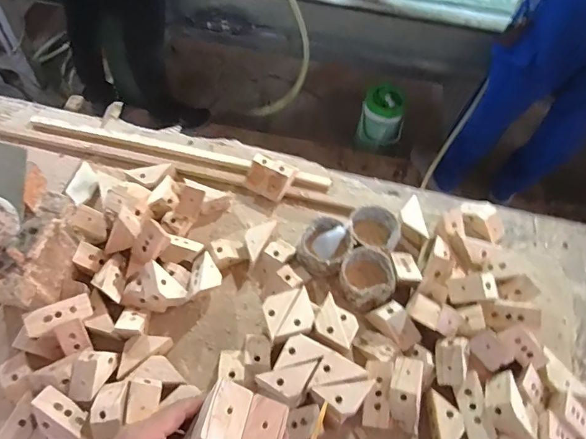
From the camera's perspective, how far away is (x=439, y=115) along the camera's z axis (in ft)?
6.804

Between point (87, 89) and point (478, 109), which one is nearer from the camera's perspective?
point (478, 109)

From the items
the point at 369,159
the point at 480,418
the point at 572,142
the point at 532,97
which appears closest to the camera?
the point at 480,418

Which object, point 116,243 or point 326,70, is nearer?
point 116,243

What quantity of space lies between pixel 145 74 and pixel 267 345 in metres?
1.392

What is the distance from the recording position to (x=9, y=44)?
186.0 cm

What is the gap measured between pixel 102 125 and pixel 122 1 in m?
0.756

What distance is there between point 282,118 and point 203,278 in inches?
55.70

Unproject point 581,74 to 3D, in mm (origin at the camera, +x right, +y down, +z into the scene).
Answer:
(770, -388, 1254)

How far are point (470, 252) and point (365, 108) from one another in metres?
1.149

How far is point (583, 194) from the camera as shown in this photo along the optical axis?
1.879 m

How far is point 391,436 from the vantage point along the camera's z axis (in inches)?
24.65

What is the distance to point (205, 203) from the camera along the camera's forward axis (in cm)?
76.1

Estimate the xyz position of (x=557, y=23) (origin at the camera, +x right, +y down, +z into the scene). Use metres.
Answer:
(0.682, -0.506, 1.207)

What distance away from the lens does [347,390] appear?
579 millimetres

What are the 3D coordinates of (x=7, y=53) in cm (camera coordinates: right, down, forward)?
(-122.6, -71.4, 187.6)

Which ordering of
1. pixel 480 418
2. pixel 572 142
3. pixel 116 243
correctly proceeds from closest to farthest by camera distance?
pixel 480 418, pixel 116 243, pixel 572 142

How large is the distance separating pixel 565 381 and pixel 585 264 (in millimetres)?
234

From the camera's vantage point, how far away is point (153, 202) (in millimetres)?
736

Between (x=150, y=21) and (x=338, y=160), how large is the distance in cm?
86.0

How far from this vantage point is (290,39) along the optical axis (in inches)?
65.28

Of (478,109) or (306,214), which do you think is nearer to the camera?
(306,214)

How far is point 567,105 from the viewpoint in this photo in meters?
1.390
